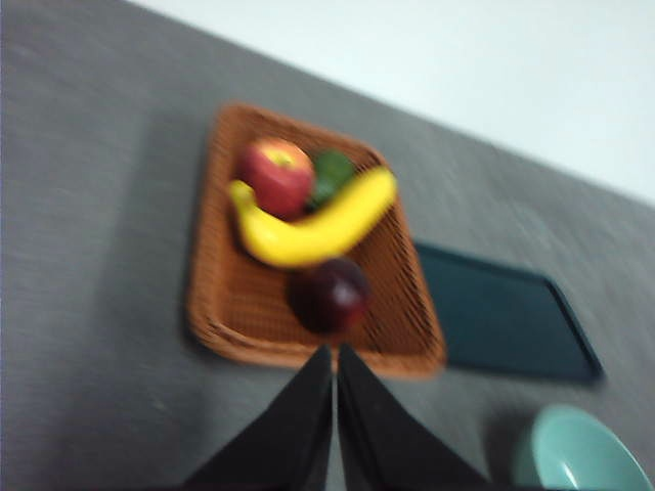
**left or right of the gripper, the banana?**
Left.

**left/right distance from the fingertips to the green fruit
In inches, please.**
0.1 inches left.

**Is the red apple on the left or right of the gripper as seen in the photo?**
Left.

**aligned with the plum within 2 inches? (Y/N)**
N.

